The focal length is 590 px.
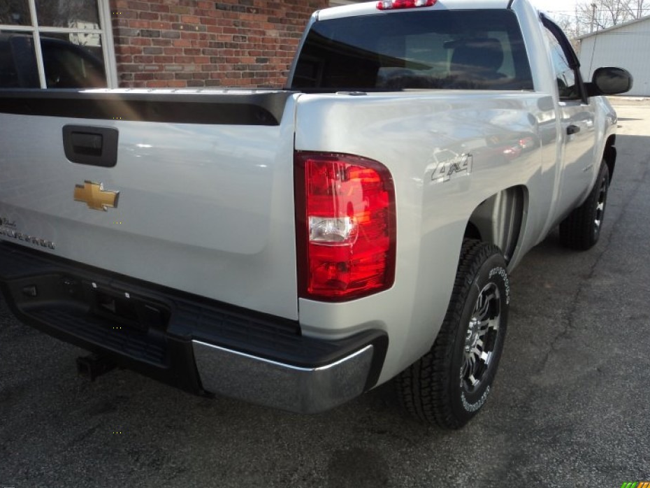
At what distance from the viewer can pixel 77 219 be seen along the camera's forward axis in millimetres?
2357

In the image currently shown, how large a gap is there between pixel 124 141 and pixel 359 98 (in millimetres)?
862

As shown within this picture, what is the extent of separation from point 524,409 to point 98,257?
2071mm

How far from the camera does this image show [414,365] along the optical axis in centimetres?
238

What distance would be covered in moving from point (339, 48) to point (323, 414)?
2434mm

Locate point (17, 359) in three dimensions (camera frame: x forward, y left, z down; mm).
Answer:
(3445, 1782, 670)

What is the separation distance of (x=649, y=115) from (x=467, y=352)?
25.6 metres

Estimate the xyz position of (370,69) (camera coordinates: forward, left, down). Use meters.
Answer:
(3.89, -0.30, -1.15)

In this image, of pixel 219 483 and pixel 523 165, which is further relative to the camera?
pixel 523 165

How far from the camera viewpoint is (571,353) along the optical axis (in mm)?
3416

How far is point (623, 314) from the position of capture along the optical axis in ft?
13.0

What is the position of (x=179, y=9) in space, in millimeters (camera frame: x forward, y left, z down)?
(6225, 1525, -2456)

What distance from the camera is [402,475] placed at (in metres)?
2.41

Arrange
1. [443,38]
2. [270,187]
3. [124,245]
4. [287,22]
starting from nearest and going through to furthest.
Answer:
[270,187], [124,245], [443,38], [287,22]

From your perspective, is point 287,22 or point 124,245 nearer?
point 124,245

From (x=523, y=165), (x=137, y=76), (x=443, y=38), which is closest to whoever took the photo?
(x=523, y=165)

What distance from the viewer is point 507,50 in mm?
3395

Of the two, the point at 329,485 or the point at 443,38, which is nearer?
the point at 329,485

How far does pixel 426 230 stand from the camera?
79.2 inches

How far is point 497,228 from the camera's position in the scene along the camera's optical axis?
9.69 feet

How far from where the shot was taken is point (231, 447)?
2.60m

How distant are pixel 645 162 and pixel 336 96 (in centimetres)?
1093

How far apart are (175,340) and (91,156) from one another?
772 mm
